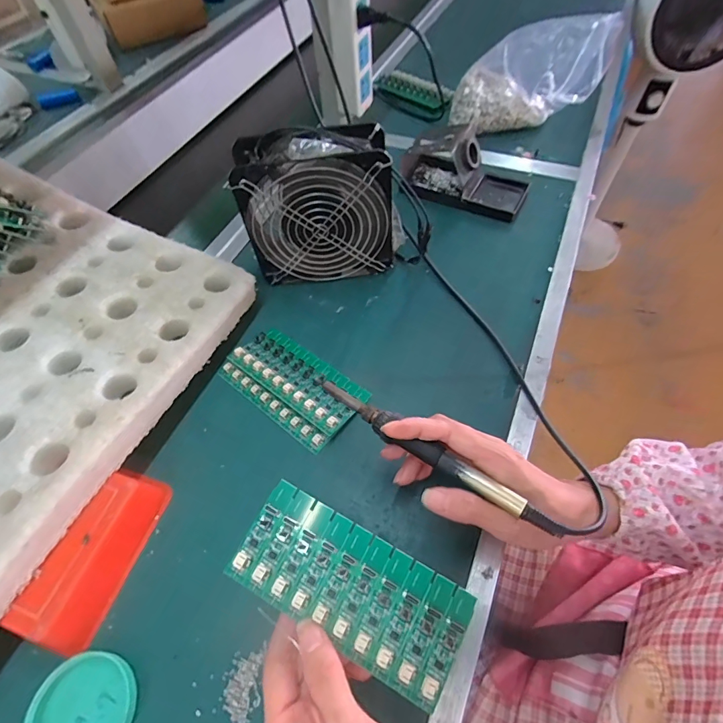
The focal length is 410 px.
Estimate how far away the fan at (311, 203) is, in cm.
43.7
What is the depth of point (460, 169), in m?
0.507
